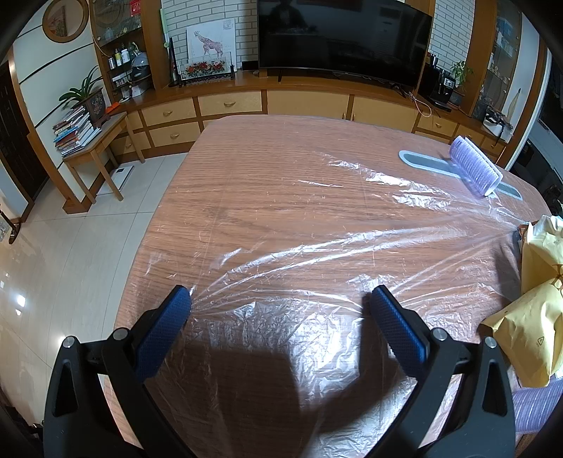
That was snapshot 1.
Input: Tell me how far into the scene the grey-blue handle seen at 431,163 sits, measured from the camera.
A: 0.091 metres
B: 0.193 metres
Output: B
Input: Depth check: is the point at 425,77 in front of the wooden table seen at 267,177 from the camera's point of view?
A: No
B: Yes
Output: A
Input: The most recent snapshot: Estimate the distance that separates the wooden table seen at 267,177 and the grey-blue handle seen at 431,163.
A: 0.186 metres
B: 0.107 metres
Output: A
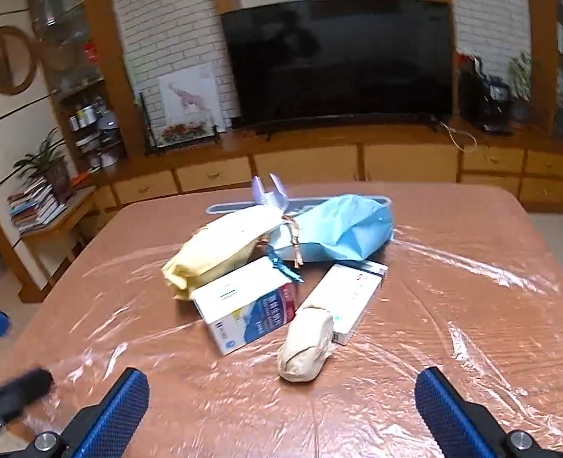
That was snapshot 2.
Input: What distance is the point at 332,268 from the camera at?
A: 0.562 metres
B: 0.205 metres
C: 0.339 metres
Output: C
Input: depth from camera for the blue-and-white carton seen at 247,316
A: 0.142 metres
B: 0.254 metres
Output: B
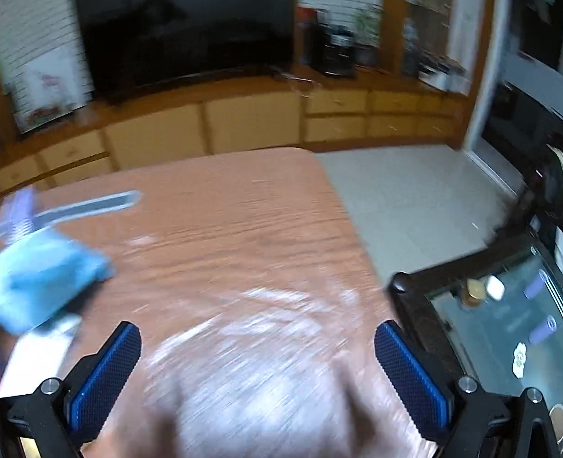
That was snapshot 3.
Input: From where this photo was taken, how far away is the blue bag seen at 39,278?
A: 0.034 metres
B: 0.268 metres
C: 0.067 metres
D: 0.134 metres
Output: D
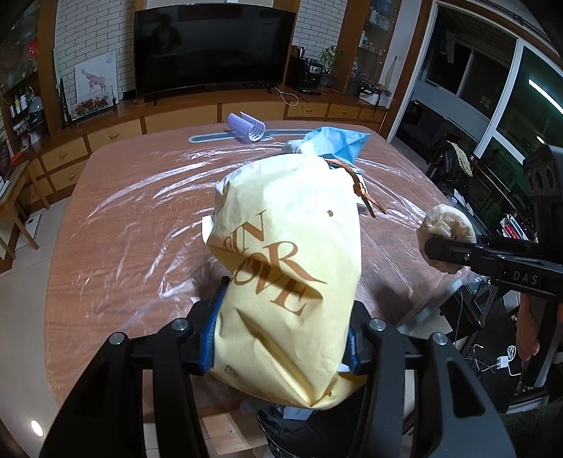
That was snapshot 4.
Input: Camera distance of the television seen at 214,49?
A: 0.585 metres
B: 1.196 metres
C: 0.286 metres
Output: B
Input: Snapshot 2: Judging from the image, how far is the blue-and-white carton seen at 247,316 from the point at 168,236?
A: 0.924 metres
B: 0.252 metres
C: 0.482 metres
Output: B
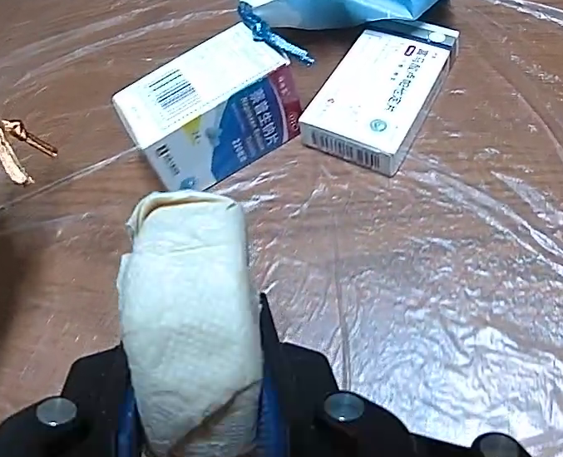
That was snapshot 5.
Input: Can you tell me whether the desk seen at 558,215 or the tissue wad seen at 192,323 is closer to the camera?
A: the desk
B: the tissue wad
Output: B
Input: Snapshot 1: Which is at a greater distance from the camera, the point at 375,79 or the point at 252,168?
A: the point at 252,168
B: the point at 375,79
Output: B
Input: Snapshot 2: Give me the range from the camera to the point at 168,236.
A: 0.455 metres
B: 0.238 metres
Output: A
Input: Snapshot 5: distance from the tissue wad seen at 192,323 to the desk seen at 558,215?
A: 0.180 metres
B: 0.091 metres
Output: A
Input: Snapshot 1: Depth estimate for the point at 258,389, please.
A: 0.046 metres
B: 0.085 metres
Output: B
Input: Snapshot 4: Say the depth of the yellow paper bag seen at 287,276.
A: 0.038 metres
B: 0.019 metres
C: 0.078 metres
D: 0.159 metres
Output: C
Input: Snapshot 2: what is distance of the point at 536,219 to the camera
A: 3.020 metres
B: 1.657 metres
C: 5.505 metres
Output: B
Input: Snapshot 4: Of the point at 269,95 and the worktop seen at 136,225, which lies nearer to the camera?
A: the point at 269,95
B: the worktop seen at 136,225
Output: B
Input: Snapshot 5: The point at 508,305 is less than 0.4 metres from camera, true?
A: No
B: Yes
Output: B
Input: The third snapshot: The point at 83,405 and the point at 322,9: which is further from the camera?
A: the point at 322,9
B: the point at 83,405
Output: A
